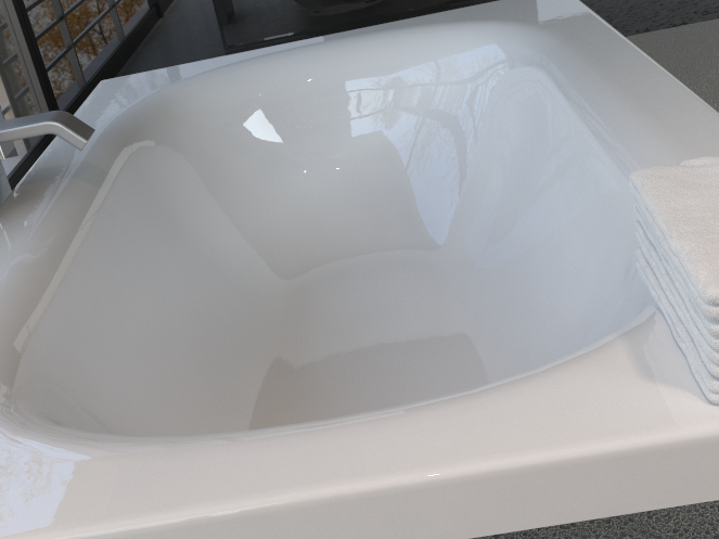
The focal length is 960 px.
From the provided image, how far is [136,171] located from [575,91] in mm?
982

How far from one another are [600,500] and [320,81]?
1787 millimetres

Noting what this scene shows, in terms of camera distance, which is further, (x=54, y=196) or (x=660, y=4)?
(x=660, y=4)

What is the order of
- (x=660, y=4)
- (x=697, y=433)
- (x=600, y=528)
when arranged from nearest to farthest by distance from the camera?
1. (x=697, y=433)
2. (x=600, y=528)
3. (x=660, y=4)

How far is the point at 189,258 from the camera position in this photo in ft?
7.17

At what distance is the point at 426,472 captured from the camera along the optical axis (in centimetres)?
93

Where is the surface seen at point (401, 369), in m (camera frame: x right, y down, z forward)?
(0.09, 0.20, 1.97)

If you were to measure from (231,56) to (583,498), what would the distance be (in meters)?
1.99

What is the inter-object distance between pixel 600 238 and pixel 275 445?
82 centimetres

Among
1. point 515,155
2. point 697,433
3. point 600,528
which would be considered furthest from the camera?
point 515,155

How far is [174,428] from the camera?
1.69 meters

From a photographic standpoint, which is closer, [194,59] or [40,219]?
[40,219]

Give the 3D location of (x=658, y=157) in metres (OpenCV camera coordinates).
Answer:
(0.46, -0.17, 1.50)

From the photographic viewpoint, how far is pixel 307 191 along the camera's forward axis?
2558mm

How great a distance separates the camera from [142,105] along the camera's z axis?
239 centimetres

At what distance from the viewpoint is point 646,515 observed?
153cm

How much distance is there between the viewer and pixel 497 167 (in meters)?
2.32

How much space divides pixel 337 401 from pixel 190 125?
0.91m

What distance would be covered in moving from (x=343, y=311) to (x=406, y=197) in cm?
44

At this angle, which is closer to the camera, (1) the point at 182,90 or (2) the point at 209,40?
(1) the point at 182,90

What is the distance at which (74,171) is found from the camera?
6.52 ft

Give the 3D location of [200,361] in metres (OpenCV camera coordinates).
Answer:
(-0.32, 0.18, 1.91)

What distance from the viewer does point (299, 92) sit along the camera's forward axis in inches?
100.0
